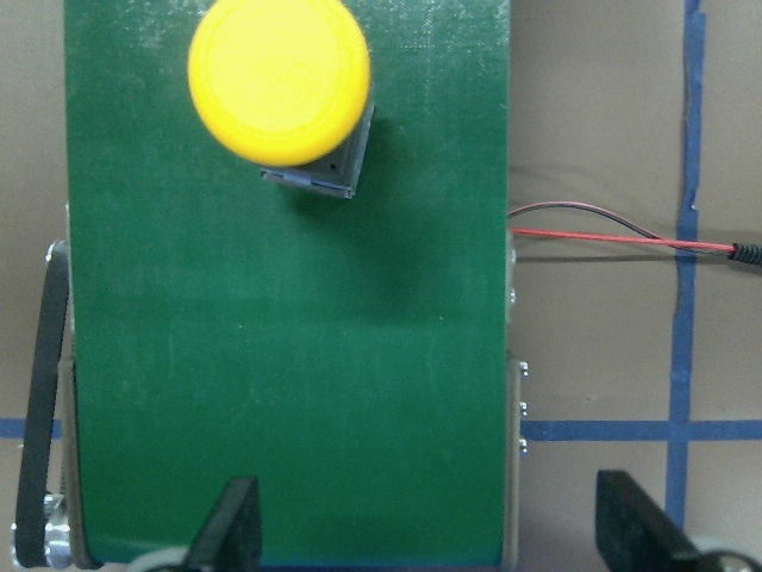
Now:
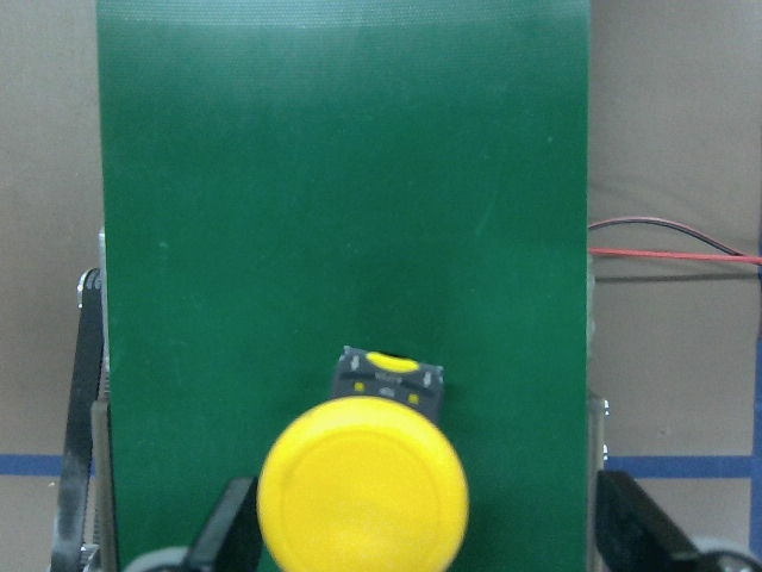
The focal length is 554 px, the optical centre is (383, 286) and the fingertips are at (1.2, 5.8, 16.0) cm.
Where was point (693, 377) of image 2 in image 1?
[615, 349]
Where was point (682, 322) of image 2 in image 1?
[605, 299]
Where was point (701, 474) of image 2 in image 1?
[623, 437]
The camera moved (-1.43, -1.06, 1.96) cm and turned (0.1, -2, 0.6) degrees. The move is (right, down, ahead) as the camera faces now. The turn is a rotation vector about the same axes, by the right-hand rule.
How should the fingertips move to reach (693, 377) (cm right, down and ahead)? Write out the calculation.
Same point in image 1: (615, 349)
Lens distortion: small
Corrected for the turn = (615, 349) rotated by (-0.1, 2, -0.6) degrees = (639, 348)
Shift in x = 639 − 693 = -54 px
Pixels from centre = 639 − 383 = 256 px
Depth = (focal length × move right − pixels from centre × move ahead) / shift = (554 × (-1.43) − 256 × 1.96) / (-54) = (-792.22 − 501.76) / (-54) = -1293.98 / (-54) = 24.0 cm
Right of the camera = (x − centre x) × depth / focal length = (693 − 383) × 24.0 / 554 = 13.4 cm
Down from the camera = (y − centre y) × depth / focal length = (377 − 286) × 24.0 / 554 = 3.9 cm
Offset = (right, down, depth) − fingertips = (13.4, 3.9, 24.0) − (1.2, 5.8, 16.0) = (12.2, -1.9, 8.0) cm
Would the fingertips close on that exact spot? no
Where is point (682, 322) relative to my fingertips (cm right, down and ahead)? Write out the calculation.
Same point in image 1: (605, 299)
Lens distortion: small
Corrected for the turn = (605, 299) rotated by (-0.1, 2, -0.6) degrees = (628, 298)
Shift in x = 628 − 682 = -54 px
Pixels from centre = 628 − 383 = 245 px
Depth = (focal length × move right − pixels from centre × move ahead) / shift = (554 × (-1.43) − 245 × 1.96) / (-54) = (-792.22 − 480.2) / (-54) = -1272.42 / (-54) = 23.6 cm
Right of the camera = (x − centre x) × depth / focal length = (682 − 383) × 23.6 / 554 = 12.7 cm
Down from the camera = (y − centre y) × depth / focal length = (322 − 286) × 23.6 / 554 = 1.5 cm
Offset = (right, down, depth) − fingertips = (12.7, 1.5, 23.6) − (1.2, 5.8, 16.0) = (11.5, -4.3, 7.6) cm
Would the fingertips close on that exact spot? no
